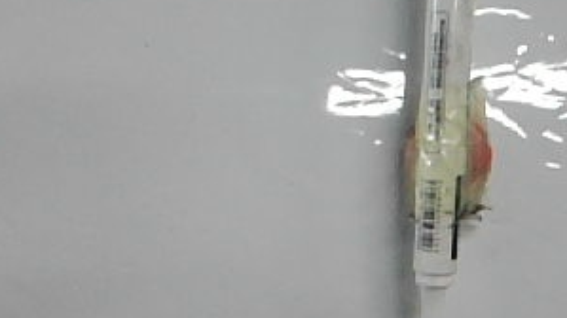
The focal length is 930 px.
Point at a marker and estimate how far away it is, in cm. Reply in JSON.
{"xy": [440, 171], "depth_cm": 29.6}
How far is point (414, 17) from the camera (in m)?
0.310
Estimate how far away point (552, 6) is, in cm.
31.6
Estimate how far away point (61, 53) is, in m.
0.296
